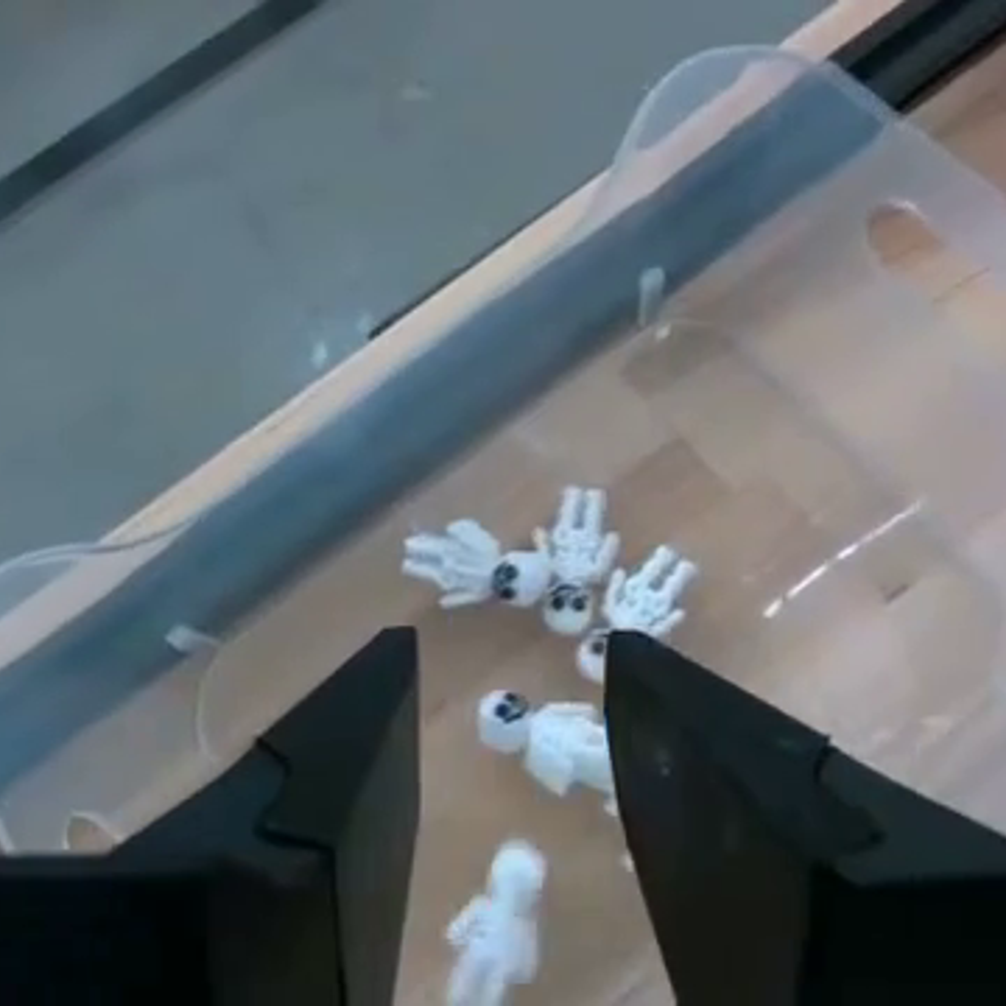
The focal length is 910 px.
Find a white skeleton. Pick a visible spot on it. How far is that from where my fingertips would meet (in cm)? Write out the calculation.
Where the fingertips would meet: pixel (516, 669), depth ≈ 11.0 cm
White skeleton: pixel (490, 934), depth ≈ 20.0 cm
Forward = object depth - fingertip depth = 20.0 - 11.0 = 9.0 cm
Right of the fingertips ≈ 0.3 cm
Down from the fingertips ≈ 7.5 cm
Distance = √(forward² + right² + down²) = √(9.0² + 0.3² + 7.5²) = 11.7 cm
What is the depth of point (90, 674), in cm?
22.3
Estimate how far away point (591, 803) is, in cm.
20.5
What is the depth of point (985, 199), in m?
0.239
